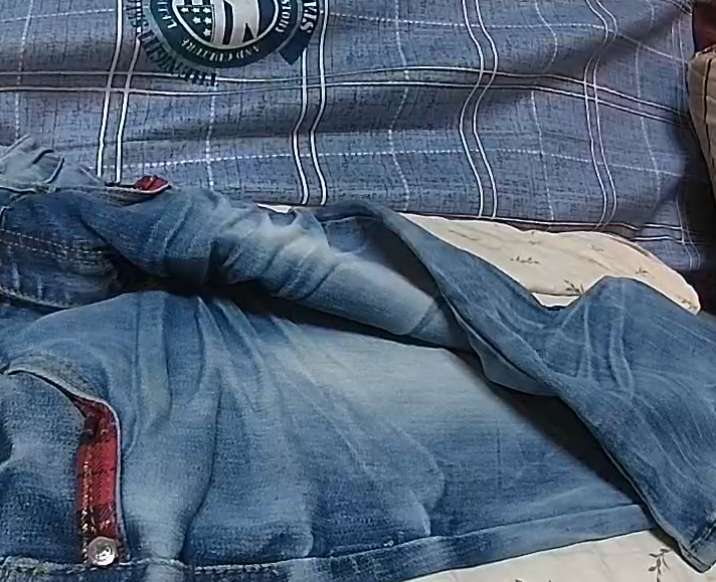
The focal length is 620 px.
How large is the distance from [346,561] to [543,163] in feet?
1.518

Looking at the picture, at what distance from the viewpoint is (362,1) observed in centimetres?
50.4

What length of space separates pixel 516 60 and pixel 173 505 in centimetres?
50.1

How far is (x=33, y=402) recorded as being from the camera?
0.613 ft

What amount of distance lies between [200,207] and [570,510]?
225 millimetres

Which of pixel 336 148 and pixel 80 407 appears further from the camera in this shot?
pixel 336 148

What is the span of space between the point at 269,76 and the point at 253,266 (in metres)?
0.250

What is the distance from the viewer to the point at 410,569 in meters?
0.196

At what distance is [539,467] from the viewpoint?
25.9 centimetres

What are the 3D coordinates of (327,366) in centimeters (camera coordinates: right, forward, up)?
(-1.4, 28.4, -3.5)

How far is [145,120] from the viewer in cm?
44.0

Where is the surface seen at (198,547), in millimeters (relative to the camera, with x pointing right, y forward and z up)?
(-47, 171, -77)

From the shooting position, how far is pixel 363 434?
0.809 feet

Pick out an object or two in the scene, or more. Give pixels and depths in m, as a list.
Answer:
- large blue plaid pillow (223, 23): 0.449 m

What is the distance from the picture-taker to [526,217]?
54.3 cm

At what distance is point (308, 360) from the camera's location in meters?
0.283

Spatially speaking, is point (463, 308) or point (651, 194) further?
point (651, 194)
